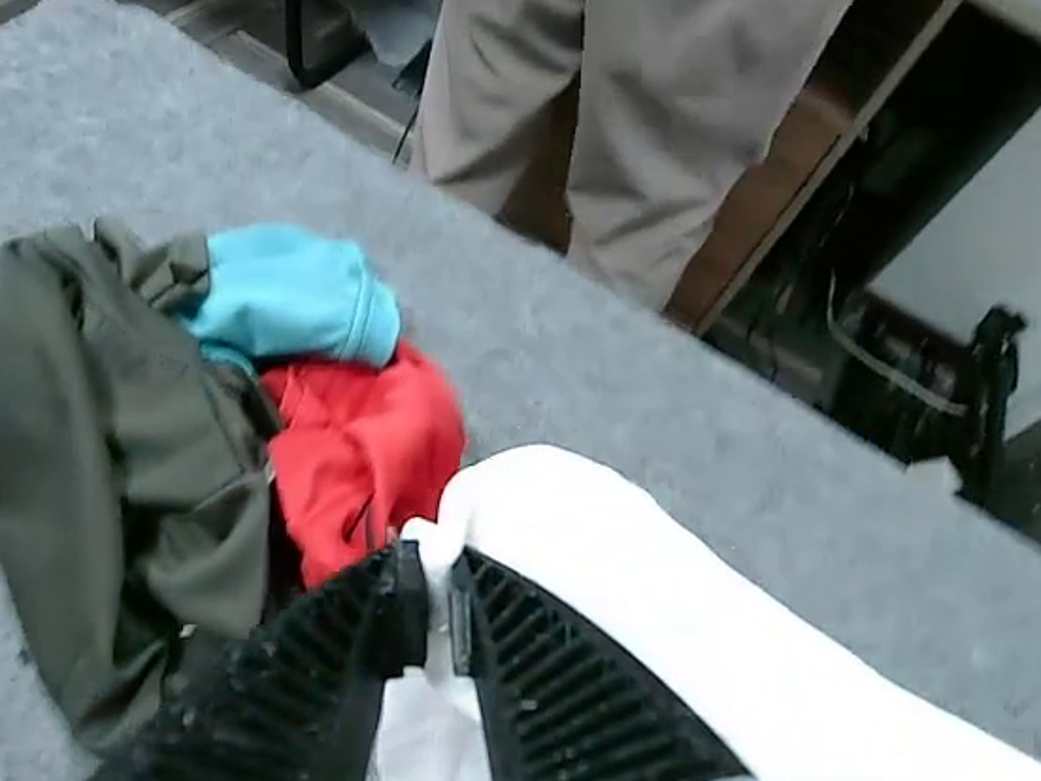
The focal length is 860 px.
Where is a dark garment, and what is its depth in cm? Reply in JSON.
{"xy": [106, 593], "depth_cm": 37.2}
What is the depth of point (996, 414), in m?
1.170
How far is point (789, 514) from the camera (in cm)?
50.0
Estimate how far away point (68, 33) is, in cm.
62.8
